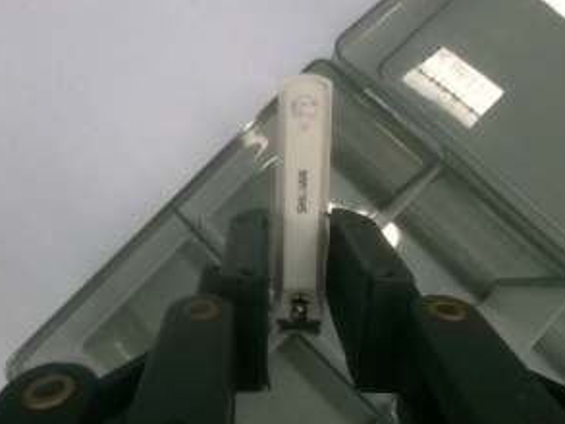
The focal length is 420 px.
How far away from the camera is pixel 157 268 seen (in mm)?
156

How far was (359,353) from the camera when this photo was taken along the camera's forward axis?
0.239ft

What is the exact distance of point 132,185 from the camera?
0.163 metres

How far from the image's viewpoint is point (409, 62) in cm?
16.5

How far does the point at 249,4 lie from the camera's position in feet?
0.581

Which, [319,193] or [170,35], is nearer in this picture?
[319,193]

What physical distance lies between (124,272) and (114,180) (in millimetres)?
37

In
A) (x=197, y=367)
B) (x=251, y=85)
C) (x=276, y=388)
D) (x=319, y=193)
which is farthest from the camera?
(x=251, y=85)

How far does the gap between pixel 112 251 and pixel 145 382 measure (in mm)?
117

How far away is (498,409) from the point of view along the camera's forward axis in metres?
0.048

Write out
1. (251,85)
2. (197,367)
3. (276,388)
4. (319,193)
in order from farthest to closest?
(251,85)
(276,388)
(319,193)
(197,367)

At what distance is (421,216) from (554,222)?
0.049 metres

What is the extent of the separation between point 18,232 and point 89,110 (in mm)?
56

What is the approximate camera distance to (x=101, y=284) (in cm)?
15.4

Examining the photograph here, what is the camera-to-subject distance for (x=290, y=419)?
14.9 cm

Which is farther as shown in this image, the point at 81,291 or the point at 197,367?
the point at 81,291

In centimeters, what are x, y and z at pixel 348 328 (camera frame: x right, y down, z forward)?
(1.2, 2.2, 7.8)

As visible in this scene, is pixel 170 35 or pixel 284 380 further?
pixel 170 35

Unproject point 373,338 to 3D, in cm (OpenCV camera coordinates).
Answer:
(1.5, 2.1, 7.2)

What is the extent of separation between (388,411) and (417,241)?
2.44 inches

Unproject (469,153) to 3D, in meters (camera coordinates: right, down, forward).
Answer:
(0.071, -0.022, 0.163)

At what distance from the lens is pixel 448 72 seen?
16.7 centimetres

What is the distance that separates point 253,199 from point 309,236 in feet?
0.251
